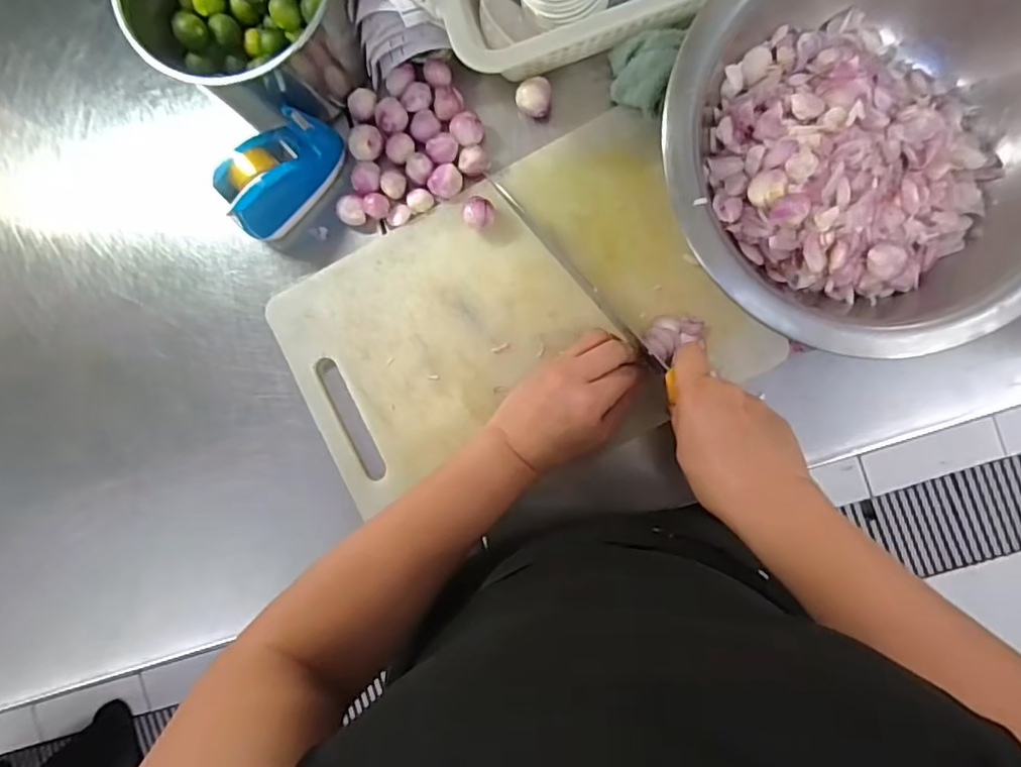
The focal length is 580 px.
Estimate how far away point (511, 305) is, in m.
0.495
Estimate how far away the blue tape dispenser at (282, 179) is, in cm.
50.2
